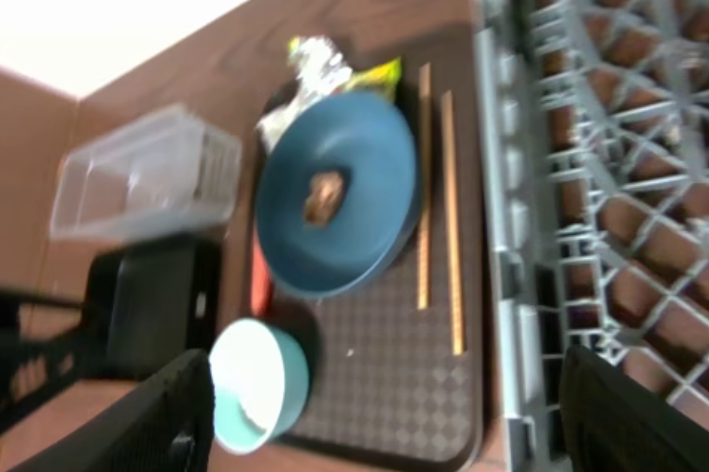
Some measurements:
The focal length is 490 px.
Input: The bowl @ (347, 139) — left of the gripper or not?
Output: yes
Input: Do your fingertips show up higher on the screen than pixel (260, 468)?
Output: yes
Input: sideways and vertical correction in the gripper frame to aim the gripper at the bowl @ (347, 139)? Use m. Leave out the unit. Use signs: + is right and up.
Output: -0.049, -0.072
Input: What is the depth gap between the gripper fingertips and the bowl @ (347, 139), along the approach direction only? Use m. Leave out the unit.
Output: 0.424
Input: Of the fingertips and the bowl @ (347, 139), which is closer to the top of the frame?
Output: the bowl @ (347, 139)
